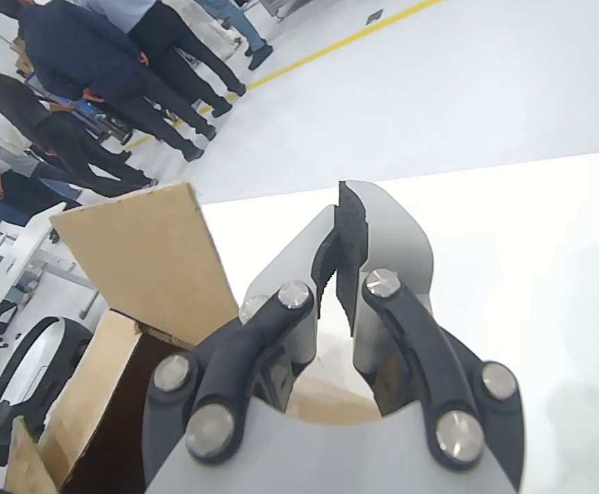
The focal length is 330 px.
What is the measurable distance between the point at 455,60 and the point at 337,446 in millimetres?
1807

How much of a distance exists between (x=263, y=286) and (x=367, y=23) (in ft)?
8.82

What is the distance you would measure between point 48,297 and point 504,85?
395.6 centimetres

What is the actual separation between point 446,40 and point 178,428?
1.99 metres

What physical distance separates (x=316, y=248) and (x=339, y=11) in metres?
3.21

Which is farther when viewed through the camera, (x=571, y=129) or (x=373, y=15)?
(x=373, y=15)

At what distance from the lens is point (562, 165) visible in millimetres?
272

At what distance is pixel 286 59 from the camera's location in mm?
2742

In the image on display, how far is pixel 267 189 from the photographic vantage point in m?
1.91

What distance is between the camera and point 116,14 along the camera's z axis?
6.953 feet

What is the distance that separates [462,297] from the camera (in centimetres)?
29.6

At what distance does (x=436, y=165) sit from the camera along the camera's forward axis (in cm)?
121.2

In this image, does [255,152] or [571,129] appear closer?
[571,129]

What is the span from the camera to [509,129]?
3.507 ft

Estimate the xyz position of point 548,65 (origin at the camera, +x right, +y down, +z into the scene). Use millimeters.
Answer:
(952, -696, 1067)

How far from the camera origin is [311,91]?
2.17 metres

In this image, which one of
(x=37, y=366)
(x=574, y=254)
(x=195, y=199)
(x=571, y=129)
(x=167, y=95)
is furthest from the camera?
(x=167, y=95)

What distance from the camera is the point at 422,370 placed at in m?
0.07

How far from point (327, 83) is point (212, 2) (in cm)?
147.3

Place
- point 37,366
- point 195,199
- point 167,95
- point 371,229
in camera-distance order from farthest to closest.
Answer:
point 167,95 > point 37,366 > point 195,199 > point 371,229

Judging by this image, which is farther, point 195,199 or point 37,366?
point 37,366

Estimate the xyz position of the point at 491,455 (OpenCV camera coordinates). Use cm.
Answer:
(3.2, 3.6, 5.5)

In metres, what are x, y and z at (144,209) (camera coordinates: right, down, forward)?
(-0.077, -0.019, 0.171)
